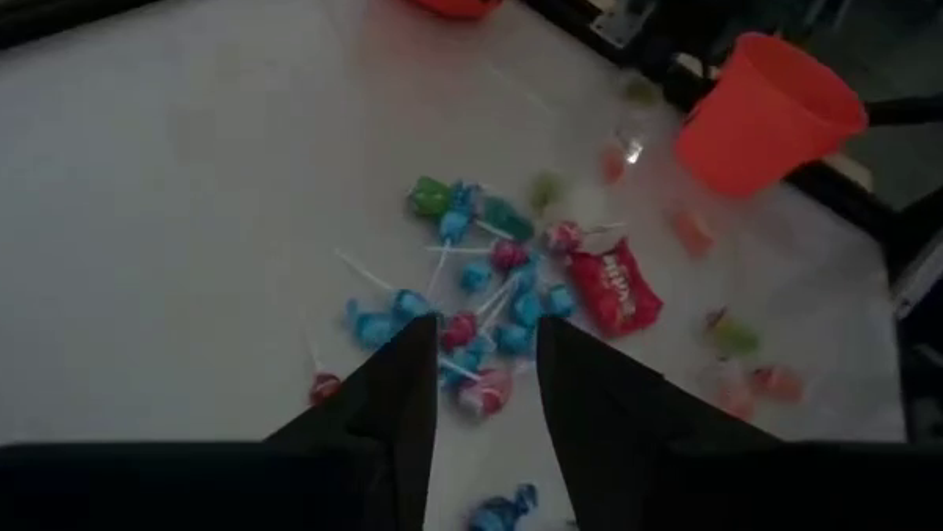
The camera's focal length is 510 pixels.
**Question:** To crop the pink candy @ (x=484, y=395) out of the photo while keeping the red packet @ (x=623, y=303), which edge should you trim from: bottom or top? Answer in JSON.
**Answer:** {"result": "bottom"}

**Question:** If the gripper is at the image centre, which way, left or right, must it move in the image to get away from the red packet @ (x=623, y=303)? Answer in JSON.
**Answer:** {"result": "left"}

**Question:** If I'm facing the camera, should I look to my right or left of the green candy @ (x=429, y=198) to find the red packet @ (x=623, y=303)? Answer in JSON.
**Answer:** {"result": "left"}

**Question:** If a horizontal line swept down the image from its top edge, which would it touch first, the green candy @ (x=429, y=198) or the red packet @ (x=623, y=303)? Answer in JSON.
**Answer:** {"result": "the green candy"}

